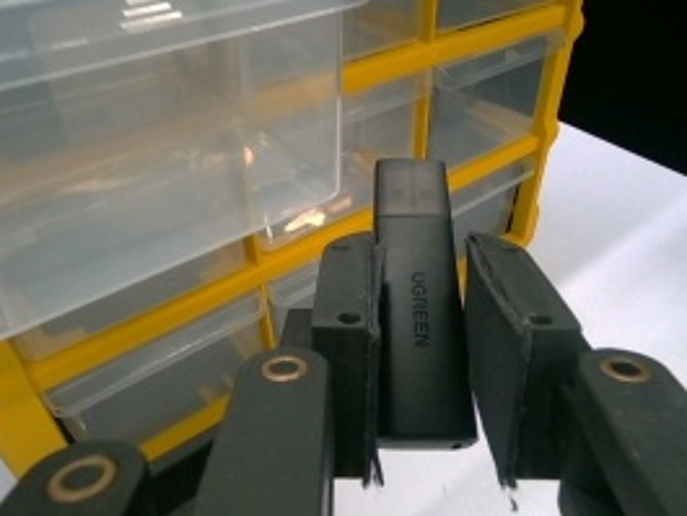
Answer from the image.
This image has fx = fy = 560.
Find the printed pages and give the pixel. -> No printed pages in view, so I can't say.
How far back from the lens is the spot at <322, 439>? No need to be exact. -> Close to 0.06 m.
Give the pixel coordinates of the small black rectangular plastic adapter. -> <418, 307>
